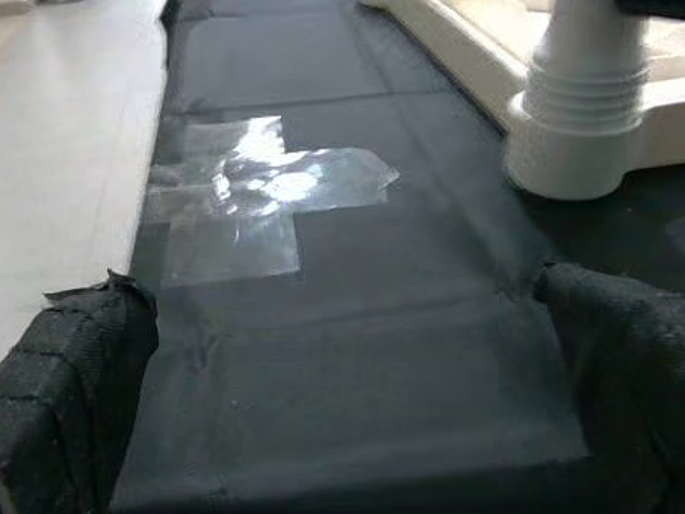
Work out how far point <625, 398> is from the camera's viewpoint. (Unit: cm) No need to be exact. That's 8 cm.
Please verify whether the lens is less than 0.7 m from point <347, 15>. Yes.
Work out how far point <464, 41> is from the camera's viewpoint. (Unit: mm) Its depth is about 364 mm.
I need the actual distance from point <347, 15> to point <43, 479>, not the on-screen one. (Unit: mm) My estimate is 484 mm.
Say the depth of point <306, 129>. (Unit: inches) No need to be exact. Somewhere near 14 in.
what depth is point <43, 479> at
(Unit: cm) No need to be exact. Roughly 6 cm from the viewpoint.
